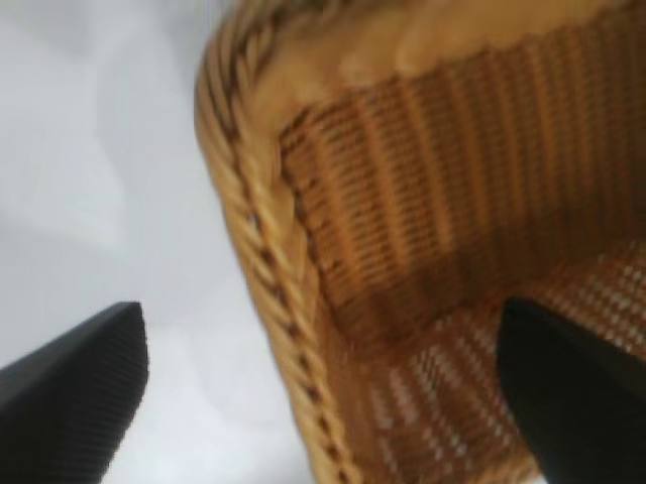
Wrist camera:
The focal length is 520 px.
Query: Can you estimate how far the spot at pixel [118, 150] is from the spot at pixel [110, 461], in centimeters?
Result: around 14.9 cm
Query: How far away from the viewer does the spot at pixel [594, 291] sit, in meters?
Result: around 0.263 m
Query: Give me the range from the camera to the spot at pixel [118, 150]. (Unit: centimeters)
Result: around 22.4 cm
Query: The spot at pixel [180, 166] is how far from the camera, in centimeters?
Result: around 23.2 cm
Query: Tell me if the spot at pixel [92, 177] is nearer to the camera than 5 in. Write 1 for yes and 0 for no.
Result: 0
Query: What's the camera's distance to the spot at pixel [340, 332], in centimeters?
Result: around 25.2 cm
